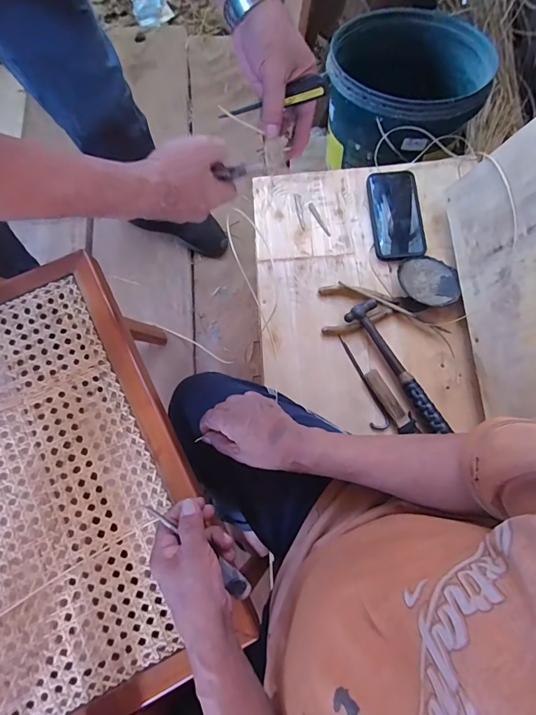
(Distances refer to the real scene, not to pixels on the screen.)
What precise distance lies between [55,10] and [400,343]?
2.300ft

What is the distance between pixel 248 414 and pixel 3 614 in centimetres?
32.6

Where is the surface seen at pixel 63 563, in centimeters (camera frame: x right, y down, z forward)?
(-21.9, 22.1, 42.9)

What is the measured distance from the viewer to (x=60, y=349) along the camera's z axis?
493mm

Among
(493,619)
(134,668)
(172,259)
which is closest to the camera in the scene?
(493,619)

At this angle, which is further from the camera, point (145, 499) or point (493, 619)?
point (145, 499)

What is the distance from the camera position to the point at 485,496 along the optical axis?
0.340 m

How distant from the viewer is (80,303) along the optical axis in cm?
50.8

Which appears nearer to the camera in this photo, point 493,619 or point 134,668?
point 493,619

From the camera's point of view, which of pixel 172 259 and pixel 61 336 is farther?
pixel 172 259

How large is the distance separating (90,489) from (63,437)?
69mm

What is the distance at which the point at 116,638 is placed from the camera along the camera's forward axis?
0.412 meters

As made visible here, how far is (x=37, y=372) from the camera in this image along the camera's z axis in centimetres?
48.6

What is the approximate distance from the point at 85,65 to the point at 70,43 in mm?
37

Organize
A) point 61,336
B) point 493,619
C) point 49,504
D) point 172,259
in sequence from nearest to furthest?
point 493,619 → point 49,504 → point 61,336 → point 172,259

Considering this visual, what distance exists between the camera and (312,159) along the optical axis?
3.488ft

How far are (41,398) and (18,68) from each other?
541mm

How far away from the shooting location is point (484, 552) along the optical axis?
292 millimetres

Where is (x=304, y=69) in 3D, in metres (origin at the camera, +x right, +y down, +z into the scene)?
(0.041, -0.317, 0.440)

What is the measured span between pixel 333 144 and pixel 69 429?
0.778 m

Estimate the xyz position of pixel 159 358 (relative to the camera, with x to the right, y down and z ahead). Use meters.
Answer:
(-0.260, 0.003, 0.956)

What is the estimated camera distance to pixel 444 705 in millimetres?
210

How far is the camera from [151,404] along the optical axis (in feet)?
1.557
